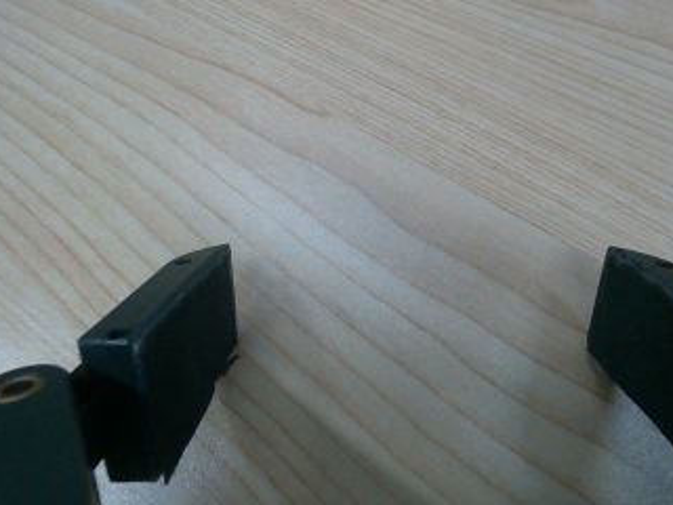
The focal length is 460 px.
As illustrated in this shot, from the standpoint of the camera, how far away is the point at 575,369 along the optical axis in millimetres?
97

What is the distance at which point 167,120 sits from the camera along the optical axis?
138 mm

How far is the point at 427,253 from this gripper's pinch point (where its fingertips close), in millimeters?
10

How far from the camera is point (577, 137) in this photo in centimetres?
12.6

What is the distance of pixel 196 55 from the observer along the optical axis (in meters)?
0.151

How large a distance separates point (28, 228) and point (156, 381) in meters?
0.082

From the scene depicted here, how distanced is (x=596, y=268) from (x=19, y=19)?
0.200 meters

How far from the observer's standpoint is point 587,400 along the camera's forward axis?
93 millimetres

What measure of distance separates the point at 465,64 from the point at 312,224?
0.244 ft

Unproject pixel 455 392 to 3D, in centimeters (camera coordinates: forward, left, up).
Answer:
(9.6, -2.6, -3.0)

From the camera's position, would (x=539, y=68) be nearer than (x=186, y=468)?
No

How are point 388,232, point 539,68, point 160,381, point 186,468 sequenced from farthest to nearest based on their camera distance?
1. point 539,68
2. point 388,232
3. point 186,468
4. point 160,381

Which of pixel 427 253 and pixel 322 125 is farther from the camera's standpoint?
pixel 322 125

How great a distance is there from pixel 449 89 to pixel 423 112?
0.012m

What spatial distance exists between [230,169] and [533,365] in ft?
0.302

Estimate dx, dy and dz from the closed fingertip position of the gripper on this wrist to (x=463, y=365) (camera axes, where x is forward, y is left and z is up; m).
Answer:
(-0.013, -0.012, -0.016)

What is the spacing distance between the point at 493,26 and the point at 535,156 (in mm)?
56

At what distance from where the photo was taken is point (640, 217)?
0.113m

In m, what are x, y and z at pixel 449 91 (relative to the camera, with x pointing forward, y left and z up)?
(0.137, -0.034, 0.049)

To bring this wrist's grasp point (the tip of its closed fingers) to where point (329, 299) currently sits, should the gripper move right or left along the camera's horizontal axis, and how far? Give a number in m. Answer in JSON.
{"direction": "left", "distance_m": 0.018}

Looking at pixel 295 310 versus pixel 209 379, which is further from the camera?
pixel 295 310

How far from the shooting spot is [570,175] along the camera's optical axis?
0.394 feet

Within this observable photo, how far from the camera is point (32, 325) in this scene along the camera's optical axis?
0.110 m

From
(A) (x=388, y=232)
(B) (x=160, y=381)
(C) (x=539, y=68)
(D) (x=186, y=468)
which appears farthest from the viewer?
(C) (x=539, y=68)

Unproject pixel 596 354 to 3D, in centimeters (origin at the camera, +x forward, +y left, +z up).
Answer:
(9.5, -5.6, -2.2)

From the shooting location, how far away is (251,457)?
0.093 metres

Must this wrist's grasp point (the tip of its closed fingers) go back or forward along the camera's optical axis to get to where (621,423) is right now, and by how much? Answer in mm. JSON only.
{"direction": "back", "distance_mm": 21}
